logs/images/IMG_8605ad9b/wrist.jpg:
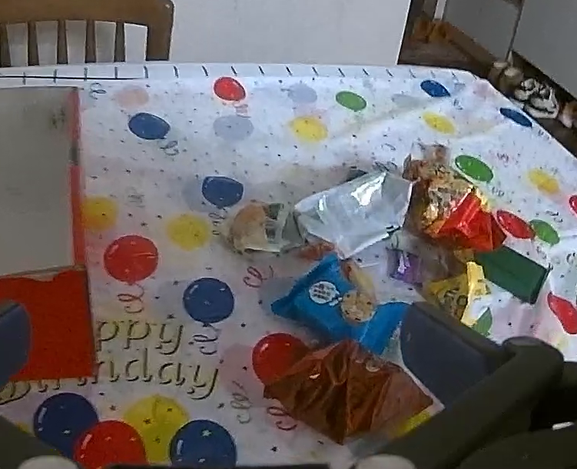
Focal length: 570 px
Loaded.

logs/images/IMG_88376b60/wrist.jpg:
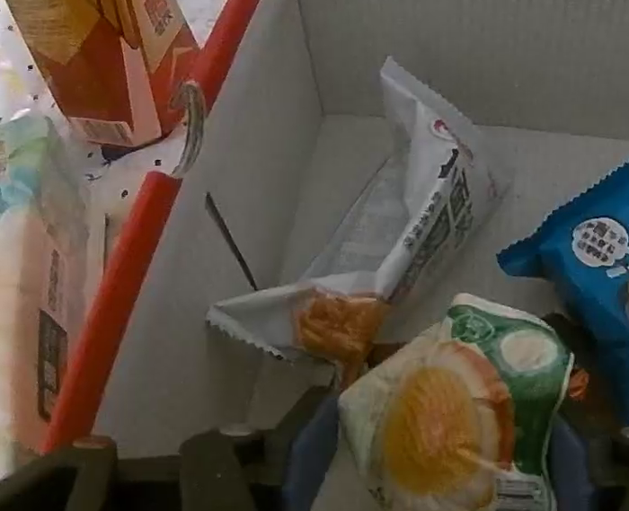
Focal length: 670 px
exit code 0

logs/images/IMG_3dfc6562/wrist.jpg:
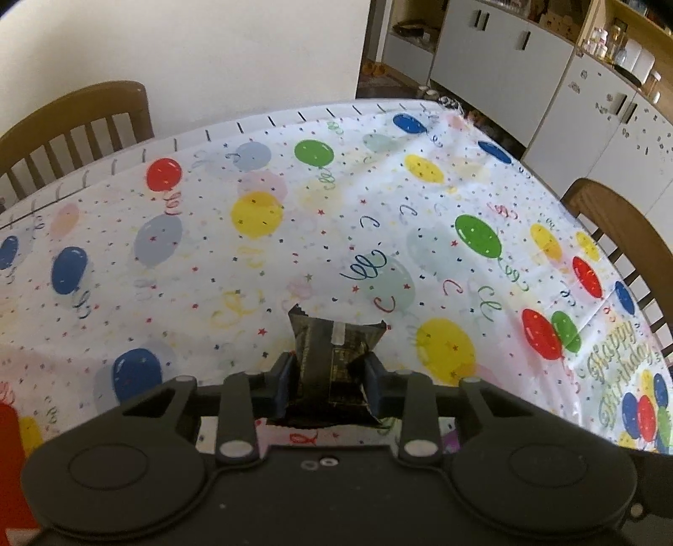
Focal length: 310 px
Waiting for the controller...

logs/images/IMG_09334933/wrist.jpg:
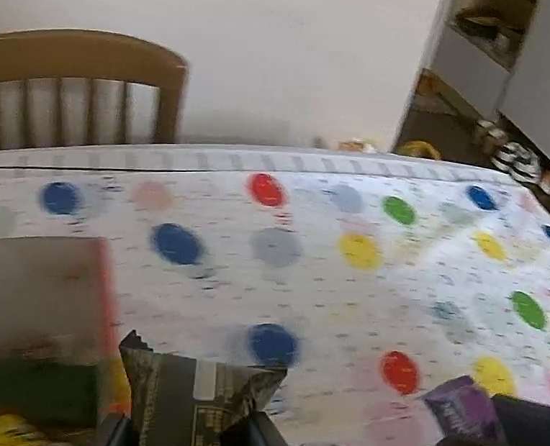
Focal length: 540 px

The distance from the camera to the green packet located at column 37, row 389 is 31.2 centimeters.
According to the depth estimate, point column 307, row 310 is 44.2 centimeters from the camera.
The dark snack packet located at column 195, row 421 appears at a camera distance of 12.5 centimeters.
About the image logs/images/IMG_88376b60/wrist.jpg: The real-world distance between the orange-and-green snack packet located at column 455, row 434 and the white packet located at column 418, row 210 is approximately 9.4 centimeters.
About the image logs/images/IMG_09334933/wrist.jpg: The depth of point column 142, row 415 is 12.4 centimeters.
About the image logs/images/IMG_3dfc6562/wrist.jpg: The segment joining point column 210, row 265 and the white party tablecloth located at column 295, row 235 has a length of 6.7 centimeters.
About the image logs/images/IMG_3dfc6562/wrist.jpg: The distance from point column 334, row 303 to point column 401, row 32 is 279.9 centimeters.
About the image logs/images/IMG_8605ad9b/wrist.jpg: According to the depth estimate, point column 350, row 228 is 46.8 centimeters from the camera.
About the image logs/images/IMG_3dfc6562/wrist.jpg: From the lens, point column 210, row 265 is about 21.4 centimeters away.
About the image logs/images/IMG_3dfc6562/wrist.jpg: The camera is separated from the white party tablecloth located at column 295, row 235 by 23.6 centimeters.
